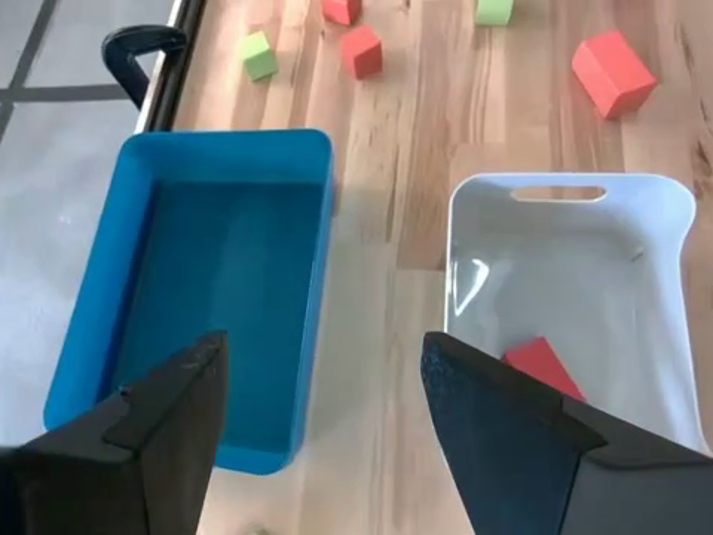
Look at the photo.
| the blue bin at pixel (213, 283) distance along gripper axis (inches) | 11.6 |
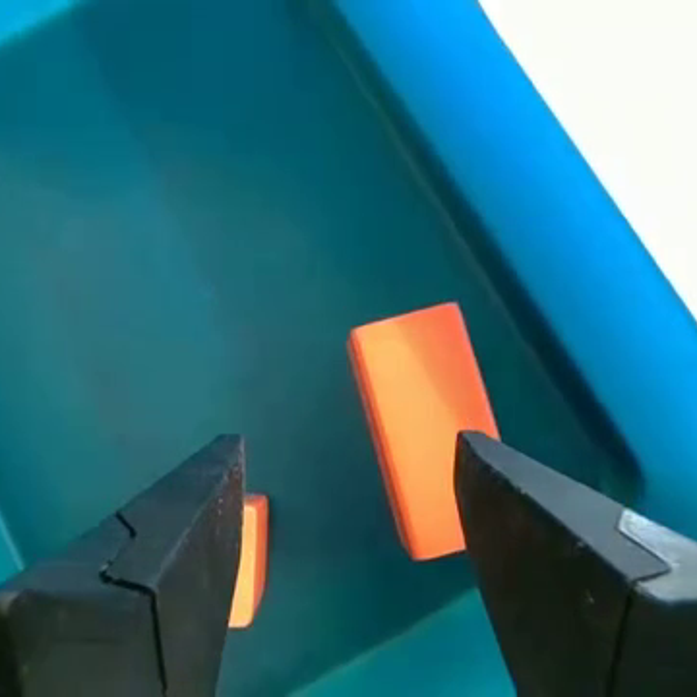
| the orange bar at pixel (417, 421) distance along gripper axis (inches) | 1.8 |
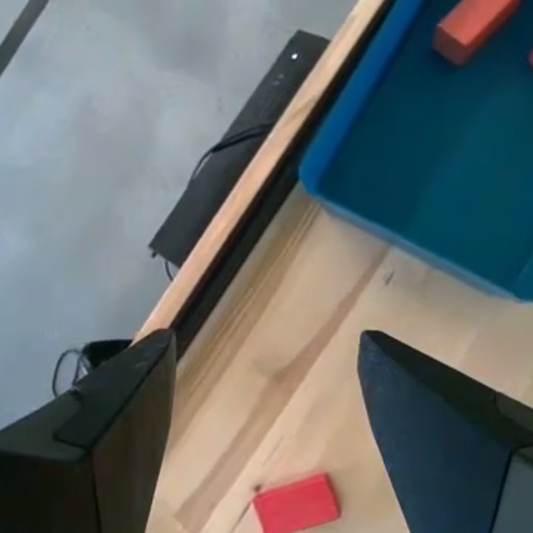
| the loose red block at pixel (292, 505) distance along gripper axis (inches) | 7.4 |
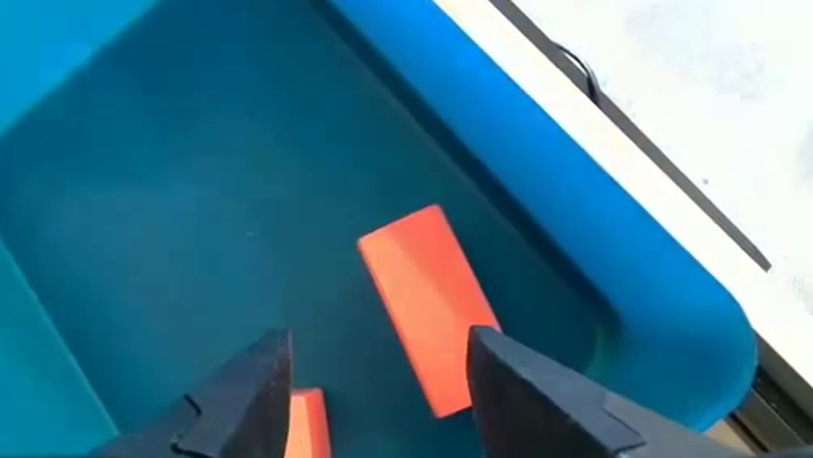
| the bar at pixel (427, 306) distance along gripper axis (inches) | 2.1 |
